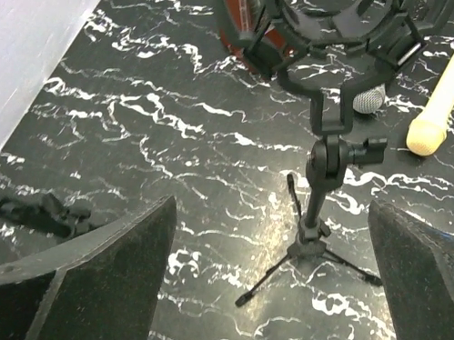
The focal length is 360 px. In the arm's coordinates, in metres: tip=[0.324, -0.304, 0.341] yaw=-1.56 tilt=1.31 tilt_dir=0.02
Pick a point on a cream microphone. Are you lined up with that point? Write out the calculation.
Cream microphone: pixel (427, 130)
Spot straight below the gripper: (282, 288)
Offset right in the image: about 0.193 m
Offset up in the image: about 0.194 m
Image right, in the arm's axes = (cos(yaw), sin(yaw)) = (cos(-1.56), sin(-1.56)) = (0.011, -1.000)
Image up, in the arm's axes = (-sin(yaw), cos(yaw)) = (1.000, 0.011)
Move = offset right * image right + offset up * image up = 0.193 * (0.011, -1.000) + 0.194 * (1.000, 0.011) = (0.196, -0.191) m
Goal = tip + move = (0.324, -0.304) + (0.196, -0.191) = (0.520, -0.495) m
Distance to move = sqrt(0.196^2 + (-0.191)^2) = 0.274 m
Lined up (within 0.02 m)? 0.274 >= 0.02, so no
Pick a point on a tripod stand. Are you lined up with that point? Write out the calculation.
Tripod stand: pixel (332, 153)
Spot straight below the gripper: (282, 288)
Offset right in the image: about 0.027 m
Offset up in the image: about 0.030 m
Image right, in the arm's axes = (cos(yaw), sin(yaw)) = (cos(-1.56), sin(-1.56)) = (0.011, -1.000)
Image up, in the arm's axes = (-sin(yaw), cos(yaw)) = (1.000, 0.011)
Move = offset right * image right + offset up * image up = 0.027 * (0.011, -1.000) + 0.030 * (1.000, 0.011) = (0.030, -0.027) m
Goal = tip + move = (0.324, -0.304) + (0.030, -0.027) = (0.354, -0.331) m
Distance to move = sqrt(0.030^2 + (-0.027)^2) = 0.040 m
Lined up (within 0.02 m)? 0.040 >= 0.02, so no
